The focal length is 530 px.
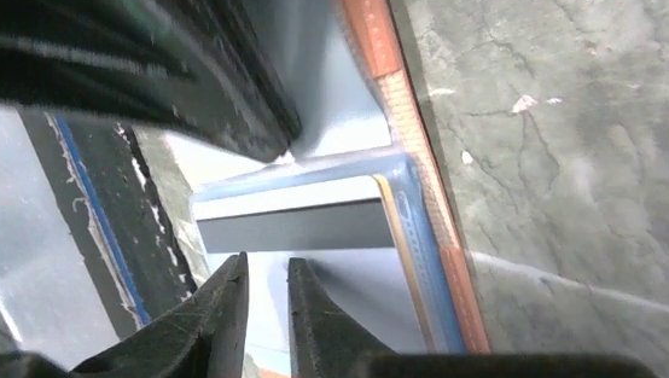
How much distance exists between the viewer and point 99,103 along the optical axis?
0.127 metres

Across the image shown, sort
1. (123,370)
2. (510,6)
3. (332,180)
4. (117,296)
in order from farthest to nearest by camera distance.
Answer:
(117,296), (332,180), (510,6), (123,370)

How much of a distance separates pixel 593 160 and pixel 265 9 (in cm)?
8.9

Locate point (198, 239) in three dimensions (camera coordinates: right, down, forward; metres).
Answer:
(-0.056, 0.021, 0.210)

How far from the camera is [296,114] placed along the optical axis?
142 millimetres

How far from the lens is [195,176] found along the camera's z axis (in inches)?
7.76

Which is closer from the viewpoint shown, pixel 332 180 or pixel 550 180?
pixel 550 180

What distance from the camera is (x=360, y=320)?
158mm

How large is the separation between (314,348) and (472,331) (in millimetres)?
66

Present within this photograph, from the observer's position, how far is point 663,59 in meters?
0.089

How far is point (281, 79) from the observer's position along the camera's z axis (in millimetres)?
147

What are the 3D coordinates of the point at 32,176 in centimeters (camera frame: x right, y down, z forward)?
(-19.8, -0.8, 32.5)

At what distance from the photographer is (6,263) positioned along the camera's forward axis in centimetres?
48.8

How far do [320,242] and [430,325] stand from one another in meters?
0.039

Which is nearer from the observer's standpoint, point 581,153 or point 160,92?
point 581,153

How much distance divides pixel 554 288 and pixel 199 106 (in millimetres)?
91

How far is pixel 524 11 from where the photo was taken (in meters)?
0.100

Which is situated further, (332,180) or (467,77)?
(332,180)

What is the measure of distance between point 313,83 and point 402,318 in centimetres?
6.8

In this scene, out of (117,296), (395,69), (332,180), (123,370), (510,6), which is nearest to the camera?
(123,370)

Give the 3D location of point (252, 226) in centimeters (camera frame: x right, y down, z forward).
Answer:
(-2.8, 1.3, 17.4)

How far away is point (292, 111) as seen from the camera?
14.0 cm
